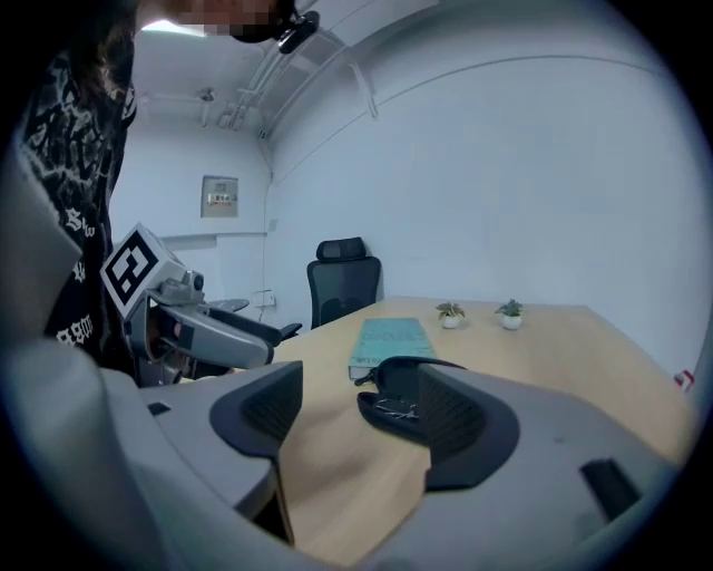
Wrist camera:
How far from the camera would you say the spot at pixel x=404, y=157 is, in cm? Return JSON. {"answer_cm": 88.1}
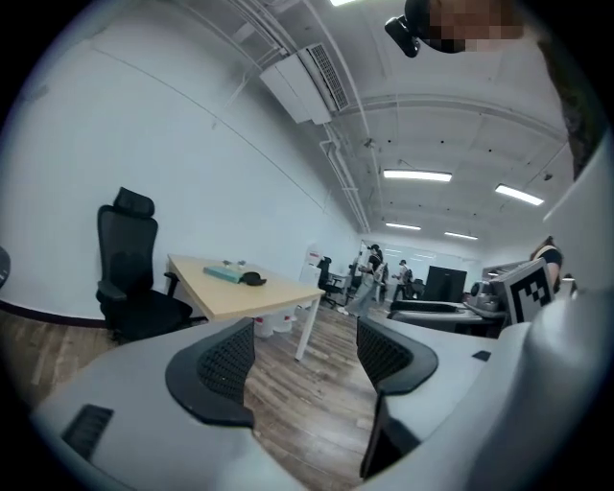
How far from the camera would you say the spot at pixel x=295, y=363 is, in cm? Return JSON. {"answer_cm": 116.4}
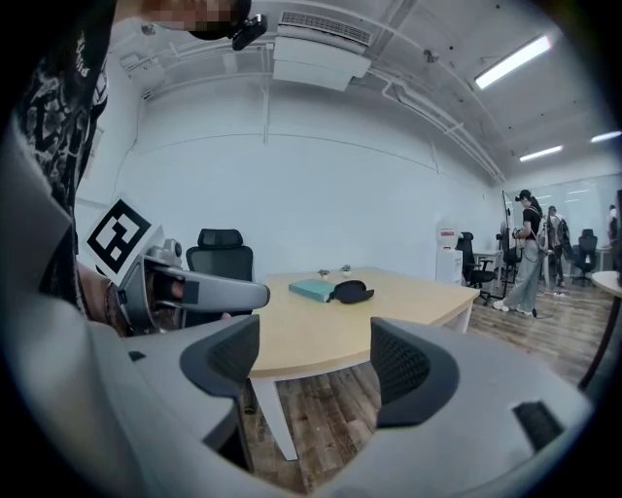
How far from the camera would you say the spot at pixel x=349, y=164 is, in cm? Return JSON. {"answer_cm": 146.0}
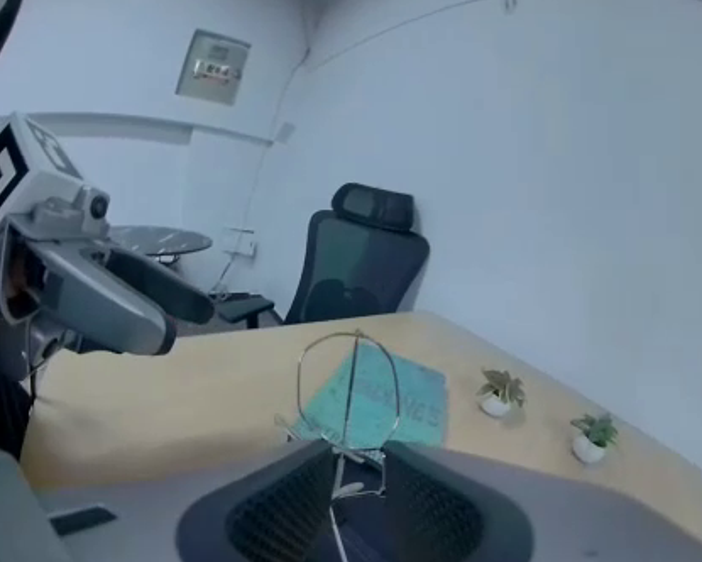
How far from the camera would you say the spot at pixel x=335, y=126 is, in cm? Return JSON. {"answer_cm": 152.6}
